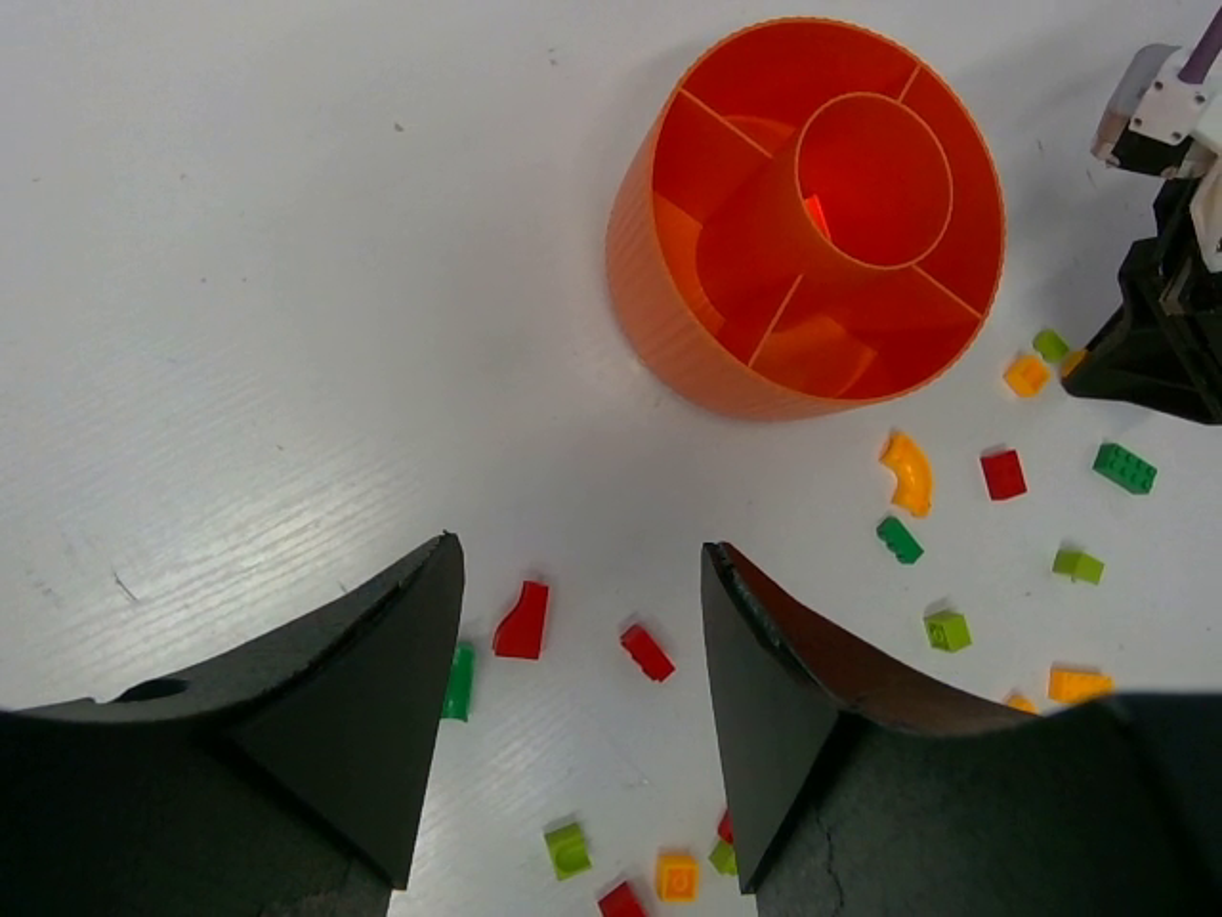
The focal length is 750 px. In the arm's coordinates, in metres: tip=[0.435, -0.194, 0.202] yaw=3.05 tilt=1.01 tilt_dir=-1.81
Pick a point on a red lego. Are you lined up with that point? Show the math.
Red lego: at (638, 640)
Going straight down, the gripper lands at: (500, 547)
Offset right in the picture ≈ 0.062 m
Offset up in the picture ≈ -0.040 m
Picture right, in the arm's axes = (cos(yaw), sin(yaw)) = (cos(3.05), sin(3.05)) = (-0.996, 0.091)
Picture up, in the arm's axes = (-sin(yaw), cos(yaw)) = (-0.091, -0.996)
Move = offset right * picture right + offset up * picture up = 0.062 * (-0.996, 0.091) + (-0.040) * (-0.091, -0.996) = (-0.058, 0.045) m
Target = tip + move = (0.435, -0.194) + (-0.058, 0.045) = (0.377, -0.149) m
Distance to move = sqrt((-0.058)^2 + 0.045^2) = 0.073 m
Lined up (within 0.02 m)? 0.073 >= 0.02, so no
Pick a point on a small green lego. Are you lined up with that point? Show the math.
Small green lego: at (1117, 463)
Going straight down, the gripper lands at: (500, 547)
Offset right in the picture ≈ 0.334 m
Offset up in the picture ≈ 0.051 m
Picture right, in the arm's axes = (cos(yaw), sin(yaw)) = (cos(3.05), sin(3.05)) = (-0.996, 0.091)
Picture up, in the arm's axes = (-sin(yaw), cos(yaw)) = (-0.091, -0.996)
Move = offset right * picture right + offset up * picture up = 0.334 * (-0.996, 0.091) + 0.051 * (-0.091, -0.996) = (-0.337, -0.020) m
Target = tip + move = (0.435, -0.194) + (-0.337, -0.020) = (0.098, -0.214) m
Distance to move = sqrt((-0.337)^2 + (-0.020)^2) = 0.338 m
Lined up (within 0.02 m)? 0.338 >= 0.02, so no
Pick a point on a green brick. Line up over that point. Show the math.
Green brick: at (566, 841)
Going straight down, the gripper lands at: (500, 547)
Offset right in the picture ≈ 0.032 m
Offset up in the picture ≈ -0.127 m
Picture right, in the arm's axes = (cos(yaw), sin(yaw)) = (cos(3.05), sin(3.05)) = (-0.996, 0.091)
Picture up, in the arm's axes = (-sin(yaw), cos(yaw)) = (-0.091, -0.996)
Move = offset right * picture right + offset up * picture up = 0.032 * (-0.996, 0.091) + (-0.127) * (-0.091, -0.996) = (-0.020, 0.129) m
Target = tip + move = (0.435, -0.194) + (-0.020, 0.129) = (0.415, -0.065) m
Distance to move = sqrt((-0.020)^2 + 0.129^2) = 0.131 m
Lined up already (within 0.02 m)? 0.131 >= 0.02, so no
